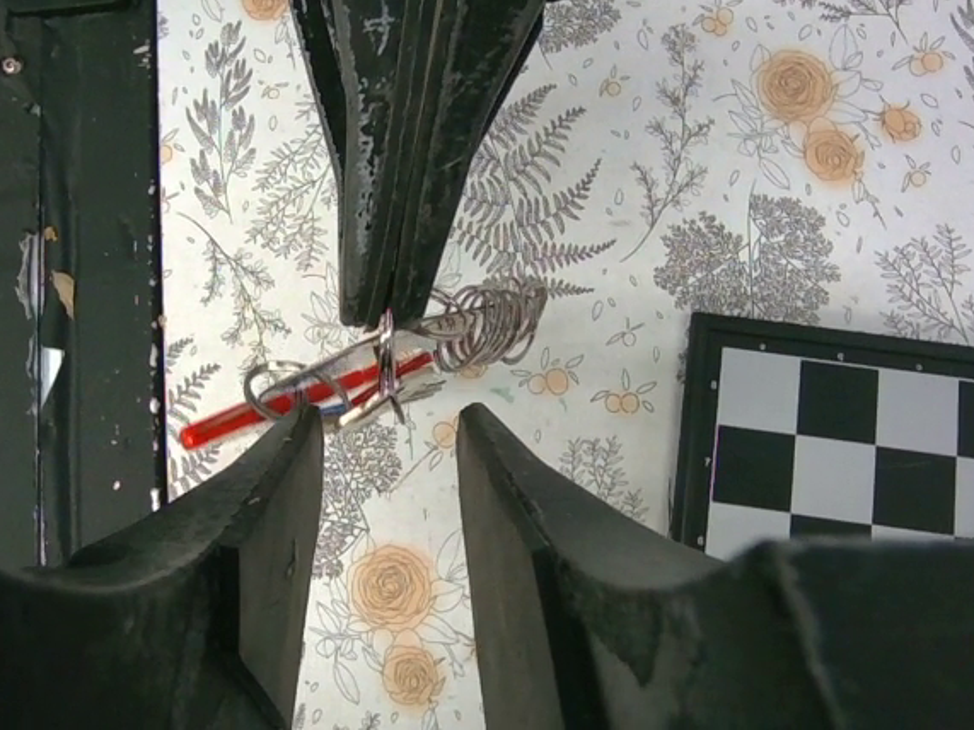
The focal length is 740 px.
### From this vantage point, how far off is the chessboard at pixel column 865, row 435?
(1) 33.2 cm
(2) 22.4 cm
1

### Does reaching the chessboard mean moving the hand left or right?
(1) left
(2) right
2

